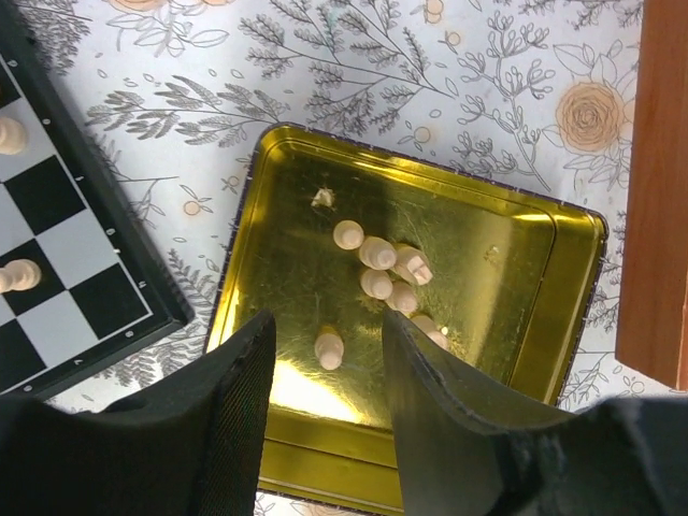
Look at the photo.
From where the picture was taken, the spot at pixel (504, 211) is about 265 millimeters away.
The spot at pixel (229, 148) has a depth from the camera of 255 millimeters.
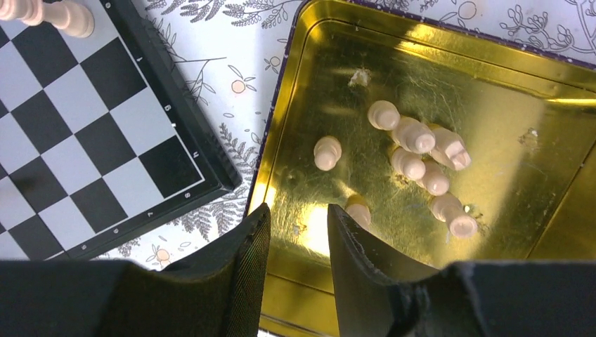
From where the picture was taken, the spot at pixel (335, 212) is about 125 millimeters away.
The spot at pixel (457, 246) has a depth from the camera of 192 millimeters.
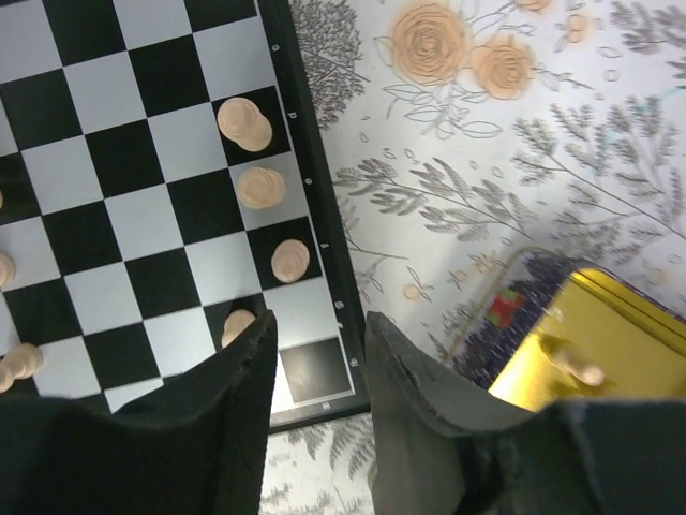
From where the picture was taken, the spot at pixel (17, 32) is about 208 millimeters away.
The spot at pixel (489, 232) has a depth from the camera of 251 millimeters.
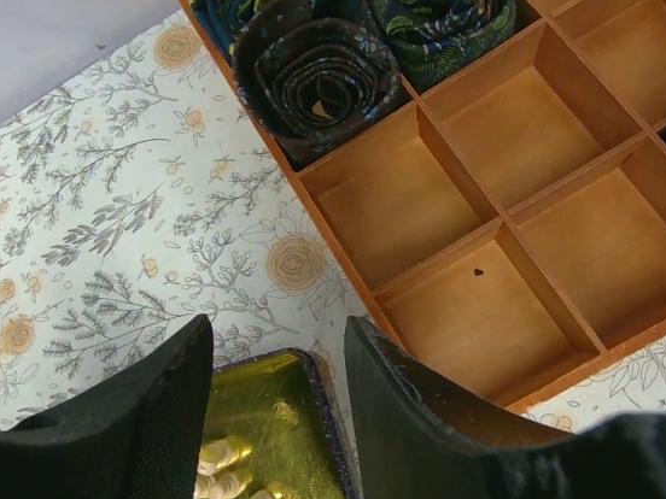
From where the picture was taken, the spot at pixel (649, 338) is about 267 millimeters away.
The spot at pixel (239, 211) has a depth from the camera of 365 millimeters.
